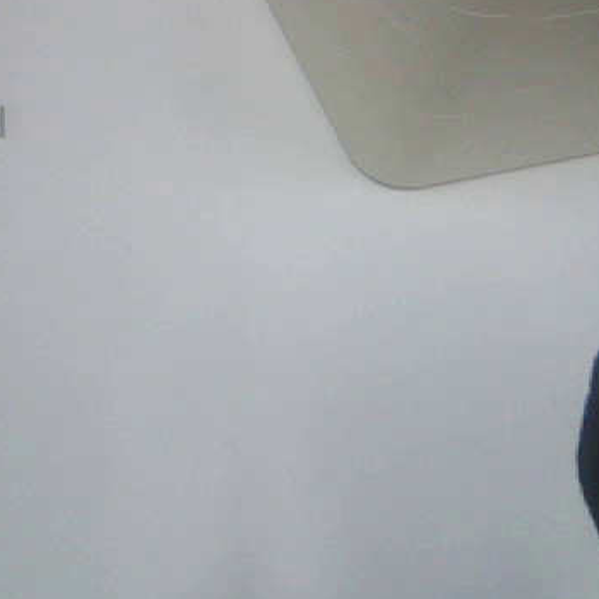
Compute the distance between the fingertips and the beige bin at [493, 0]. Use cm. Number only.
26.8
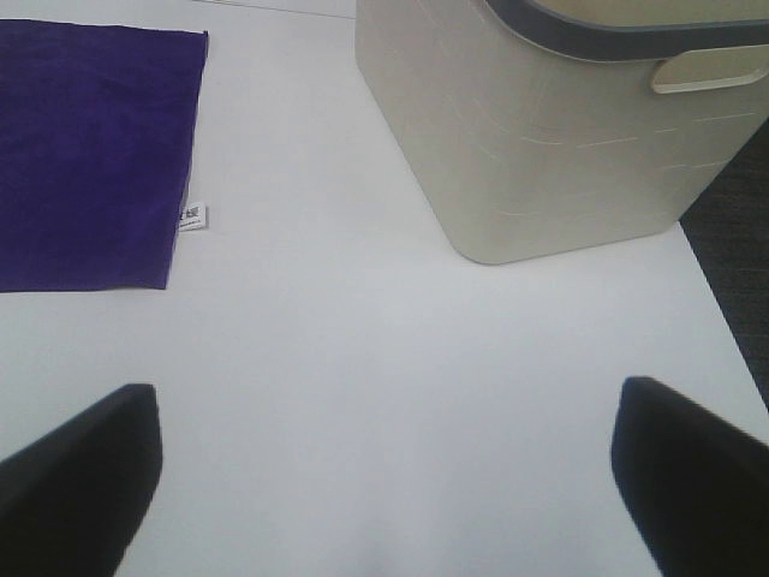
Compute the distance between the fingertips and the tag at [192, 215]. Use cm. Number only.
37.4
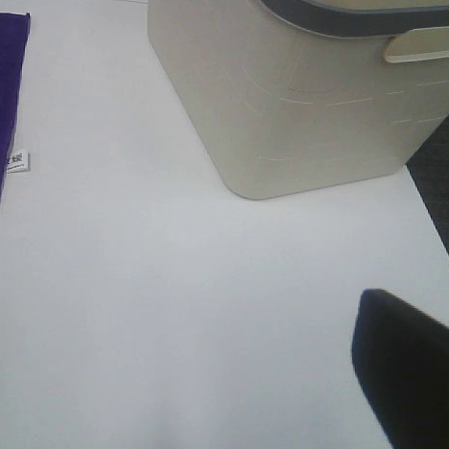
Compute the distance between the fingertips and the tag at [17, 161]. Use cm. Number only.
37.2
